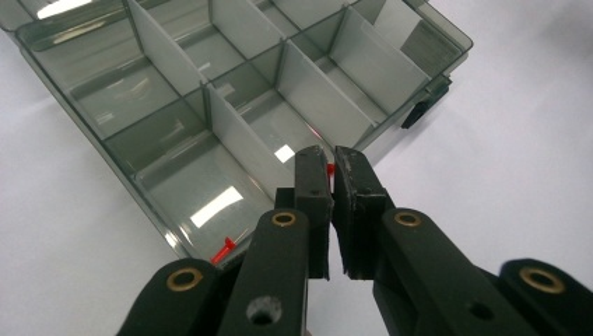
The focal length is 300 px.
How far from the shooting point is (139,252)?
14.0 cm

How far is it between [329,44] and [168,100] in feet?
0.34

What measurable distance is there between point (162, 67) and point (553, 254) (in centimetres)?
25.8

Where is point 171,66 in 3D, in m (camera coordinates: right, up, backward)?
(-0.065, 0.052, -0.156)

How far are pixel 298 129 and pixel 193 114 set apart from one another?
0.203ft

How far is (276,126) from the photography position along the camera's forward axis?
0.588ft

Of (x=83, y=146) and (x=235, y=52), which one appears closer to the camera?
(x=83, y=146)

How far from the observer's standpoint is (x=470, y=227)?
0.18 metres

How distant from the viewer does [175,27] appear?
0.19 m

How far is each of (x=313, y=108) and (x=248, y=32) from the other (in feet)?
0.19

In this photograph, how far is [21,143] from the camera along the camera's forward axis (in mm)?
148

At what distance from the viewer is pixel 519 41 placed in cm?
26.5

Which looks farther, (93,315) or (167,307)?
(93,315)

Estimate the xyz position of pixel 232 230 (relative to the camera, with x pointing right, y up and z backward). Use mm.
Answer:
(-32, -31, -152)

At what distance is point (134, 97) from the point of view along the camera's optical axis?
0.17 meters

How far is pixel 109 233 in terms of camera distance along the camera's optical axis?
141 millimetres

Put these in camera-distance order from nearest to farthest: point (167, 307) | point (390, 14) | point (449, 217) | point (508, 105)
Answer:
point (167, 307)
point (449, 217)
point (390, 14)
point (508, 105)

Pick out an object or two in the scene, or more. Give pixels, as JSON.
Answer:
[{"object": "tiny red pin", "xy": [330, 168]}]
